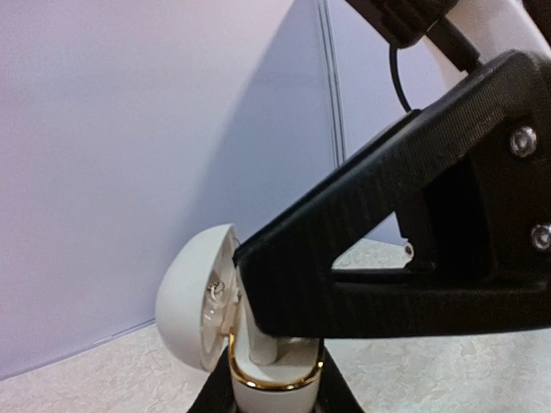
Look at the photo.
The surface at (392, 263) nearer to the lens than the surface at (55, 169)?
No
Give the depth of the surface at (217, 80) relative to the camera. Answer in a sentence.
The surface at (217, 80) appears at a camera distance of 0.651 meters.
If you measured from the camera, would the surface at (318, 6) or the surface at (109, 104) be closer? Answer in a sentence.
Of the surface at (318, 6) and the surface at (109, 104), the one in front from the camera's view is the surface at (109, 104).
